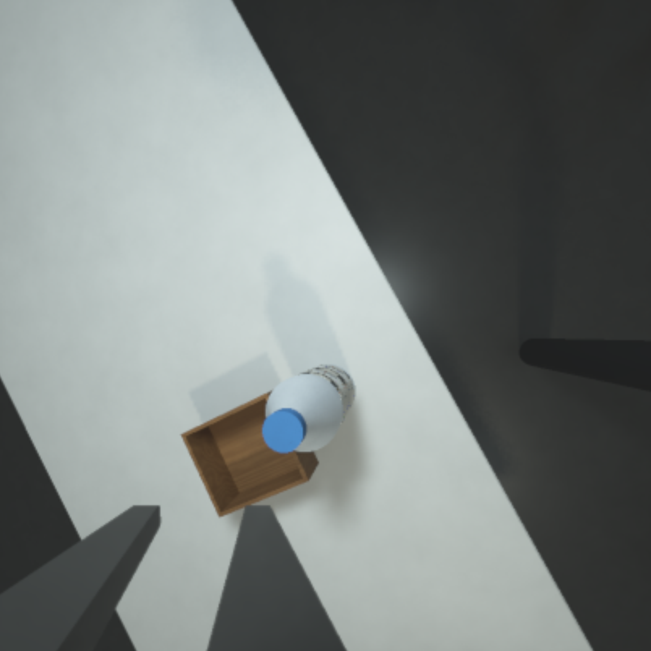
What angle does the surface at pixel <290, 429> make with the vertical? 89°
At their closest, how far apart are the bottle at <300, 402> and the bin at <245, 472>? 17 millimetres
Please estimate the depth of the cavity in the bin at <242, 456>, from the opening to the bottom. 59 millimetres
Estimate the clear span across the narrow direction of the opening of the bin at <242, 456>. 98 millimetres
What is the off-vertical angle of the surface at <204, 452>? 0°
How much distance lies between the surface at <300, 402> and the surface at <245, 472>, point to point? 245 millimetres
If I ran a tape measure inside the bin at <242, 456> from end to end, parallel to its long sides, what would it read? 110 millimetres
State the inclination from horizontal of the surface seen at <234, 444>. 0°
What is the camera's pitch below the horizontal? 81°
